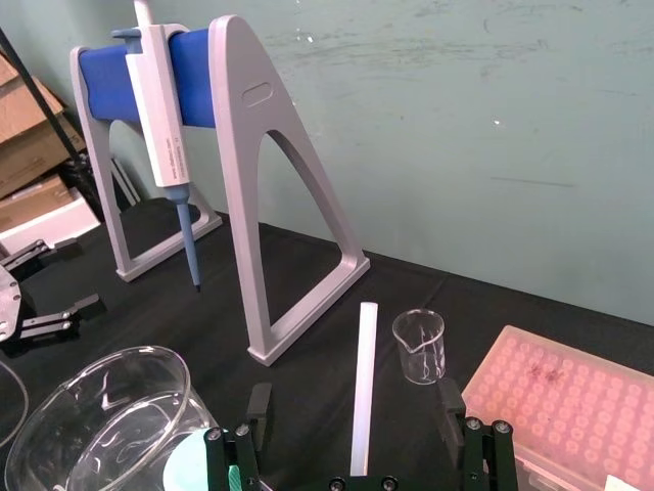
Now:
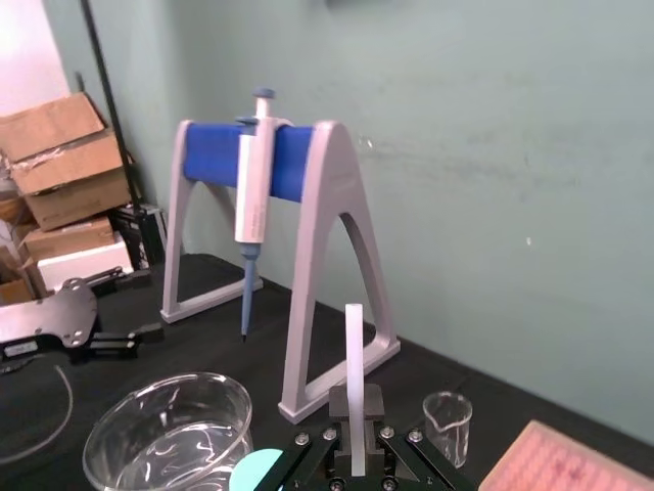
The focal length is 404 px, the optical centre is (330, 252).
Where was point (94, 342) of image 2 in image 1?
[24, 331]
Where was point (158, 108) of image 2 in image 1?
[72, 39]
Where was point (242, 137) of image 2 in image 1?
[128, 58]
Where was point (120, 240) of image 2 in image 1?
[78, 197]
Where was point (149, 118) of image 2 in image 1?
[66, 52]
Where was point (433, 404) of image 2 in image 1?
[403, 325]
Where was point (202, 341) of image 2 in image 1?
[165, 294]
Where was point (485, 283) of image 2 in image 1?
[457, 176]
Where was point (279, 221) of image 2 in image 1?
hidden
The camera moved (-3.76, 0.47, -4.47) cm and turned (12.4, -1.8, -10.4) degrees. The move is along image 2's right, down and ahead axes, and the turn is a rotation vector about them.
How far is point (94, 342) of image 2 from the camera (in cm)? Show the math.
Match in image 1: (24, 331)
Lens distortion: small
With the camera's turn undone = (24, 331) rotated by (-12.4, 1.8, 10.4) degrees = (11, 365)
Disparity in x = 11 - 94 = -83 px
Pixels from centre = 11 - 330 = -319 px
Depth = (focal length * move right - pixels from centre * move ahead) / disparity = (404 * (-3.76) - (-319) * (-4.47)) / (-83) = (-1519.04 - 1425.93) / (-83) = -2944.97 / (-83) = 35.5 cm
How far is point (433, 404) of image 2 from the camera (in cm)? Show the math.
Match in image 1: (403, 325)
Lens distortion: small
With the camera's turn undone = (403, 325) rotated by (-12.4, 1.8, 10.4) degrees = (398, 435)
Disparity in x = 398 - 433 = -35 px
Pixels from centre = 398 - 330 = 68 px
Depth = (focal length * move right - pixels from centre * move ahead) / disparity = (404 * (-3.76) - 68 * (-4.47)) / (-35) = (-1519.04 - (-303.96)) / (-35) = -1215.08 / (-35) = 34.7 cm
